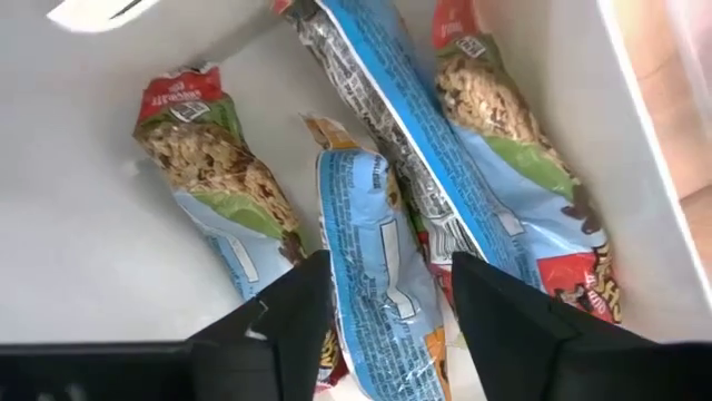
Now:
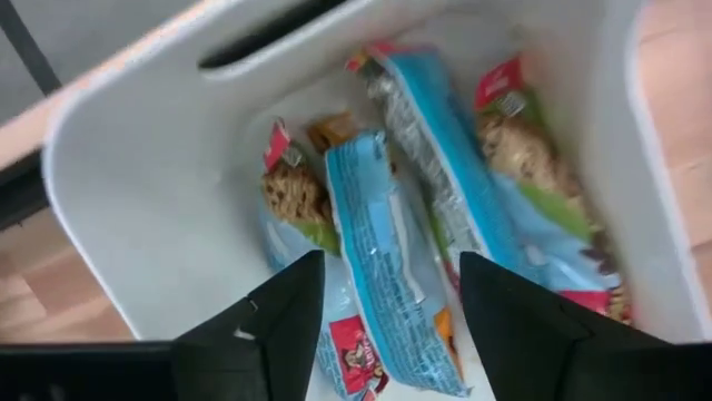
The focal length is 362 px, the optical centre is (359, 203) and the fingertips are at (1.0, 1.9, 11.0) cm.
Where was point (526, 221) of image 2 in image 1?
[500, 180]
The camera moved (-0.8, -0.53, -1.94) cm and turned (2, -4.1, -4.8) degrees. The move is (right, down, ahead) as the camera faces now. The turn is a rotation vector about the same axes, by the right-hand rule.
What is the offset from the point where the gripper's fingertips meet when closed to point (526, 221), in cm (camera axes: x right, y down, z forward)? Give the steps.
Same point in image 1: (500, 180)
Lens distortion: small
Corrected for the turn = (500, 180) rotated by (-2, 4.1, 4.8) degrees = (532, 205)
Parallax in y = 205 - 221 = -16 px
Pixels from centre = 205 - 203 = 2 px
Depth = (focal length * move down - pixels from centre * move ahead) / parallax = (362 * (-0.53) - 2 * (-1.94)) / (-16) = (-191.86 - (-3.88)) / (-16) = -187.98 / (-16) = 11.7 cm
Right of the camera = (x - centre x) * depth / focal length = (526 - 359) * 11.7 / 362 = 5.4 cm
Down from the camera = (y - centre y) * depth / focal length = (221 - 203) * 11.7 / 362 = 0.6 cm
From the fingertips = (right, down, depth) - fingertips = (5.4, 0.6, 11.7) - (1.0, 1.9, 11.0) = (4.4, -1.3, 0.7) cm
Would closing now pinch that exact spot? maybe
